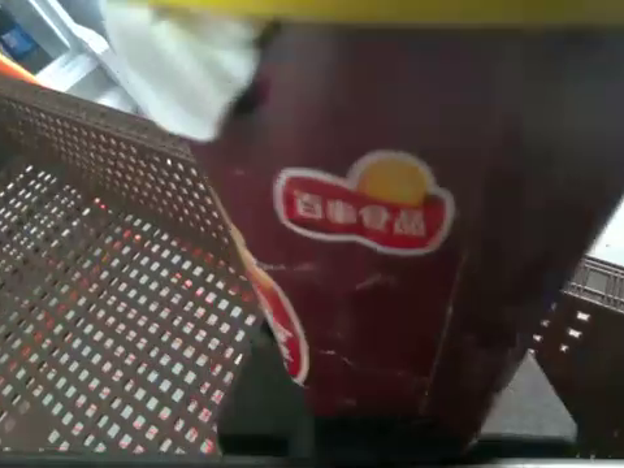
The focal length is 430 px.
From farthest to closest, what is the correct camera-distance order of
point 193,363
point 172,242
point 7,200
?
1. point 7,200
2. point 172,242
3. point 193,363

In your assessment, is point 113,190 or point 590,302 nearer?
point 590,302

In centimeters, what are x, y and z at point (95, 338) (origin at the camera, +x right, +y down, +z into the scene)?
(-14.8, 7.2, 30.0)

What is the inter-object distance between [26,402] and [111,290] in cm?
8.6

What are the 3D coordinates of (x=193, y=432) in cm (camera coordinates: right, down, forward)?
(-6.7, 11.3, 24.6)

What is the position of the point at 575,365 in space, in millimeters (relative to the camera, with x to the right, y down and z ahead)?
(110, 55, 170)

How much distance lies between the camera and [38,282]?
0.342m

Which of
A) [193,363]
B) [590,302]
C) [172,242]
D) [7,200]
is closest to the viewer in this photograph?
[590,302]

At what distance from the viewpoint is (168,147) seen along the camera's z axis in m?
0.262

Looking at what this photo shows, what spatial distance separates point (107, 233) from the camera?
0.349 meters

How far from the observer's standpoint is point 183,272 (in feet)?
1.007

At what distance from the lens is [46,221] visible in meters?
0.376

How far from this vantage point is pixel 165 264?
31.5 centimetres

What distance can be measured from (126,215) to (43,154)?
0.093 m

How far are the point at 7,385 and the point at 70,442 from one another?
0.248 ft

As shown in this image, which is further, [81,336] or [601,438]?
[81,336]

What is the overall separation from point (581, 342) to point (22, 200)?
439mm

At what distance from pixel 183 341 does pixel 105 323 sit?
67 millimetres

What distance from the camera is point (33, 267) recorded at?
0.352m

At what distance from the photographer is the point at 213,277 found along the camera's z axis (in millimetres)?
299

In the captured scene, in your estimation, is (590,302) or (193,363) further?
(193,363)

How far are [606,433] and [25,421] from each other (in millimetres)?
324

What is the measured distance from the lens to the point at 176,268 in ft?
1.021
